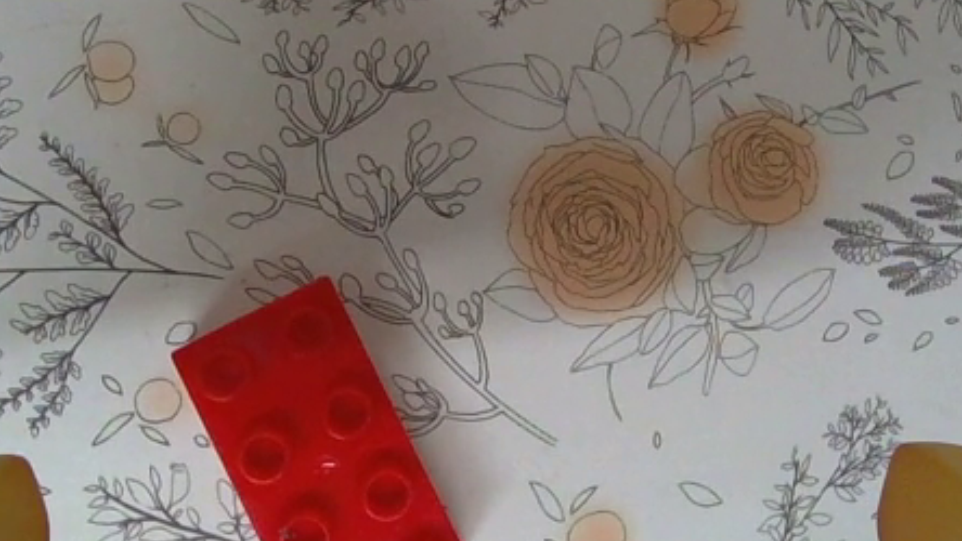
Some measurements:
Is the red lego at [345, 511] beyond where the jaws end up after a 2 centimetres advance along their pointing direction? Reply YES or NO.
YES.
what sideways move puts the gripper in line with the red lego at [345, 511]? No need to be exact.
Left: 2 centimetres.
